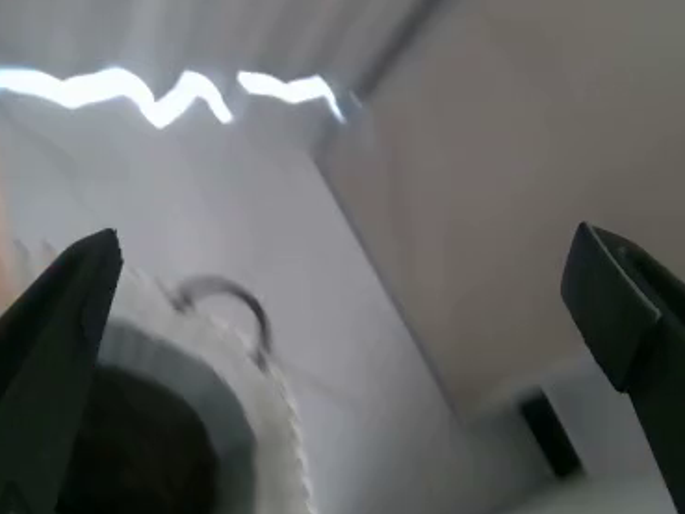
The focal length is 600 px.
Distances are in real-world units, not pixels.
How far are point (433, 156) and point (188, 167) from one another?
0.597m

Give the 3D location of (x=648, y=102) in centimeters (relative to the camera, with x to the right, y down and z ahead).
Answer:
(53.5, -27.1, 109.0)

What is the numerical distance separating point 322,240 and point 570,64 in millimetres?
705

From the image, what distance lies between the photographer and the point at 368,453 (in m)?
1.326

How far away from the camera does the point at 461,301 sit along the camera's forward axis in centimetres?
143.6

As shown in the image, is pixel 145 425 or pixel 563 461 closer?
pixel 145 425

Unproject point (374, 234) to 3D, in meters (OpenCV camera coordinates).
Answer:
(0.080, -0.059, 1.604)

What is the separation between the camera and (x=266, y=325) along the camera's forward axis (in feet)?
4.501

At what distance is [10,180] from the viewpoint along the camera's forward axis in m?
1.229

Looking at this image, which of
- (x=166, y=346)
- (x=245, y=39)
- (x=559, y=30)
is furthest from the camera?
(x=245, y=39)

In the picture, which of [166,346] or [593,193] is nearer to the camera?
[166,346]

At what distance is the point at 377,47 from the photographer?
168.8 centimetres

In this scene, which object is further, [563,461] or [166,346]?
[563,461]

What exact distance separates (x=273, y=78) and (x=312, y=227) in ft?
1.562

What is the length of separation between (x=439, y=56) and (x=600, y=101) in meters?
0.387

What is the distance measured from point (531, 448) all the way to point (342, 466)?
1.835ft

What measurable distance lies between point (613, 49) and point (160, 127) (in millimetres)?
1016

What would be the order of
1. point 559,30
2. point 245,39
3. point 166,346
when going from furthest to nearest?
1. point 245,39
2. point 559,30
3. point 166,346

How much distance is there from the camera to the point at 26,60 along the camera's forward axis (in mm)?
1257

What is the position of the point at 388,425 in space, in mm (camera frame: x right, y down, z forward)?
(104, 386, 1386)

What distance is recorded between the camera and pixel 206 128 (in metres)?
1.556

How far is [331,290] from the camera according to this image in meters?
1.501

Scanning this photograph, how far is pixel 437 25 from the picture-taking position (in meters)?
1.375
